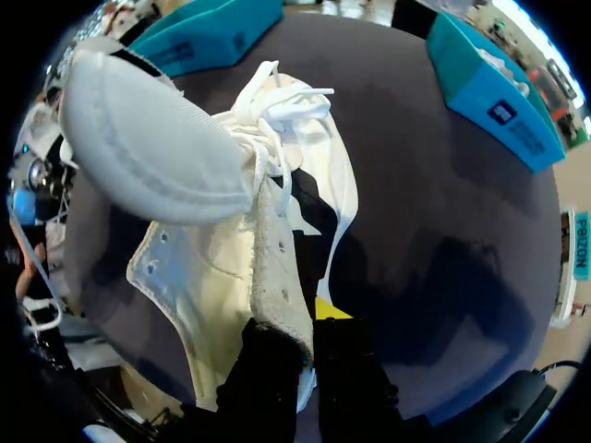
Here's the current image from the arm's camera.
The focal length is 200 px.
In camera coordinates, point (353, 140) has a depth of 233 mm.
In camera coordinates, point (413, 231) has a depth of 217 mm.
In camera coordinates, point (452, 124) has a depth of 236 mm.
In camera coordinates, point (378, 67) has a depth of 253 mm.
